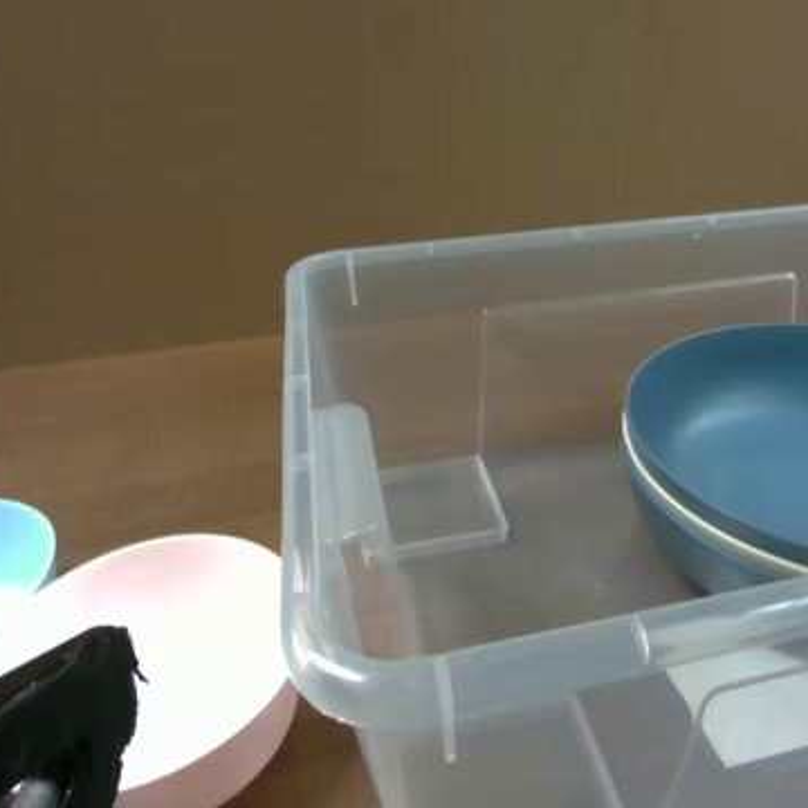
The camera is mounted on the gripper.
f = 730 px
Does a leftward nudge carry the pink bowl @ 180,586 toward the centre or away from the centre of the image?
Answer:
away from the centre
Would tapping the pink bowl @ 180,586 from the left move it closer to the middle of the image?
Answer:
yes
